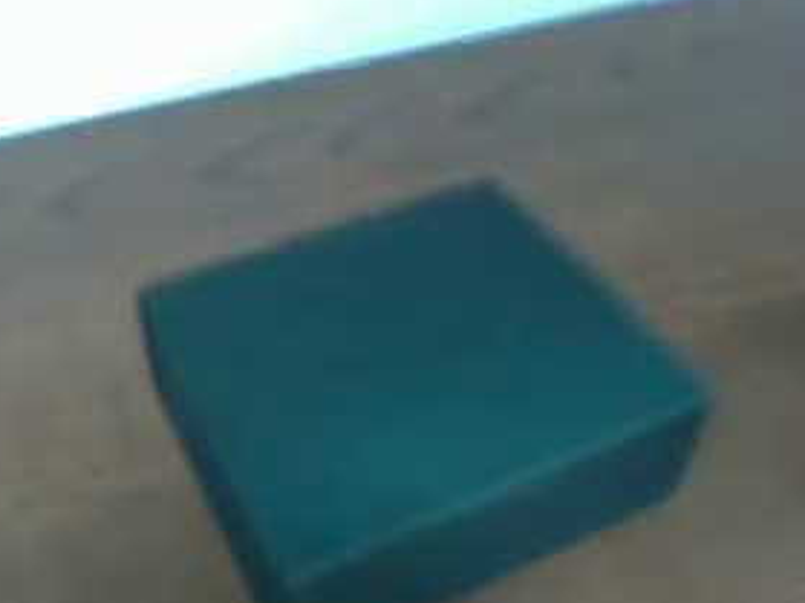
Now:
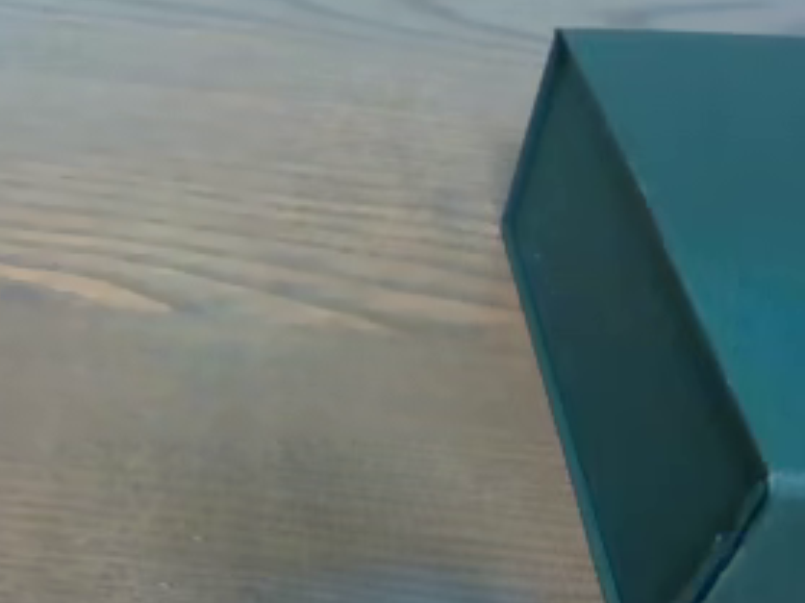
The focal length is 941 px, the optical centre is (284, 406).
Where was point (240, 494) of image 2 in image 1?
out of view
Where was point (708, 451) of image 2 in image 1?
[266, 566]
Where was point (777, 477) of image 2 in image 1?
[288, 578]
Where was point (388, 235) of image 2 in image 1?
[87, 430]
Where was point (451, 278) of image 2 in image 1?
[136, 448]
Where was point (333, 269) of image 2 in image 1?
[57, 472]
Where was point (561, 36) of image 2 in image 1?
[141, 296]
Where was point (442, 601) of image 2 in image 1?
out of view
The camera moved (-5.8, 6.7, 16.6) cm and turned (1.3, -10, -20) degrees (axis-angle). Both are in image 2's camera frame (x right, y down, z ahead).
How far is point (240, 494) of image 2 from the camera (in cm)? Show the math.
Match in image 1: out of view, so can't triangulate
Estimated depth ~ 26.8 cm
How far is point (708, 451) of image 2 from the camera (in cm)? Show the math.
Match in image 1: (266, 566)
Lens distortion: small
Without the rotation = (266, 566) rotated by (-1.3, 10, 20) degrees = (370, 601)
Disparity in x = 370 - 708 = -338 px
Pixels from centre = 370 - 284 = 86 px
Depth = (focal length * move right - pixels from centre * move ahead) / disparity = (941 * (-5.8) - 86 * 16.6) / (-338) = (-5457.8 - 1427.6) / (-338) = -6885.4 / (-338) = 20.4 cm
